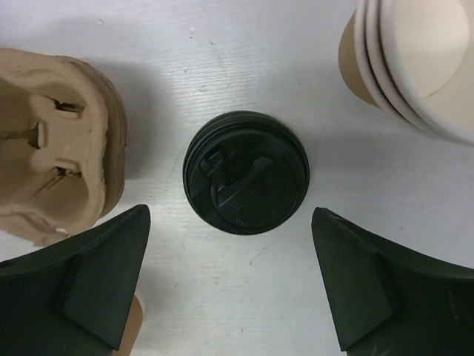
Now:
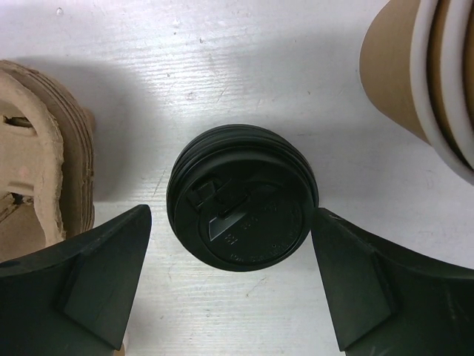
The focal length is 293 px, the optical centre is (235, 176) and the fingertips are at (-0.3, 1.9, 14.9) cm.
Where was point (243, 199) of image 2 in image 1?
[246, 169]
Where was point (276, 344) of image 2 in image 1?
[277, 310]
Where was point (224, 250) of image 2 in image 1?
[231, 215]
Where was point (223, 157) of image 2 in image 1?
[229, 133]
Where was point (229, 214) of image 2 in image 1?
[235, 183]
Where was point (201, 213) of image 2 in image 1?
[212, 180]
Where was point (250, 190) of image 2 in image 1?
[252, 160]
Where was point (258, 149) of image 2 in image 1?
[258, 127]
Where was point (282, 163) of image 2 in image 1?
[277, 138]
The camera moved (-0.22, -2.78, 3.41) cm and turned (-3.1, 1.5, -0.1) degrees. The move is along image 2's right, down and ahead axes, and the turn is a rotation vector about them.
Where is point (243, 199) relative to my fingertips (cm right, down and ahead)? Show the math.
Match in image 1: (246, 169)
Lens distortion: small
With the camera's turn undone = (246, 169) rotated by (3.1, -1.5, 0.1) degrees = (238, 153)
Parallax in y = 153 − 199 = -46 px
Pixels from centre = 153 − 176 = -23 px
Depth = (focal length × move down − pixels from centre × move ahead) ÷ parallax = (293 × (-2.78) − (-23) × 3.41) ÷ (-46) = (-814.54 − (-78.43)) ÷ (-46) = -736.11 ÷ (-46) = 16.0 cm
Right of the camera = (x − centre x) × depth ÷ focal length = (243 − 235) × 16.0 ÷ 293 = 0.4 cm
Down from the camera = (y − centre y) × depth ÷ focal length = (199 − 176) × 16.0 ÷ 293 = 1.3 cm
From the fingertips = (right, down, depth) − fingertips = (0.4, 1.3, 16.0) − (-0.3, 1.9, 14.9) = (0.7, -0.6, 1.1) cm
Between the fingers? maybe
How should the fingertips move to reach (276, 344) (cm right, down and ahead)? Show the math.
Match in image 1: (277, 310)
Lens distortion: small
With the camera's turn undone = (277, 310) rotated by (3.1, -1.5, 0.1) degrees = (268, 291)
Parallax in y = 291 − 344 = -53 px
Pixels from centre = 291 − 176 = 115 px
Depth = (focal length × move down − pixels from centre × move ahead) ÷ parallax = (293 × (-2.78) − 115 × 3.41) ÷ (-53) = (-814.54 − 392.15) ÷ (-53) = -1206.69 ÷ (-53) = 22.8 cm
Right of the camera = (x − centre x) × depth ÷ focal length = (276 − 235) × 22.8 ÷ 293 = 3.2 cm
Down from the camera = (y − centre y) × depth ÷ focal length = (344 − 176) × 22.8 ÷ 293 = 13.1 cm
From the fingertips = (right, down, depth) − fingertips = (3.2, 13.1, 22.8) − (-0.3, 1.9, 14.9) = (3.5, 11.2, 7.9) cm
Between the fingers? no
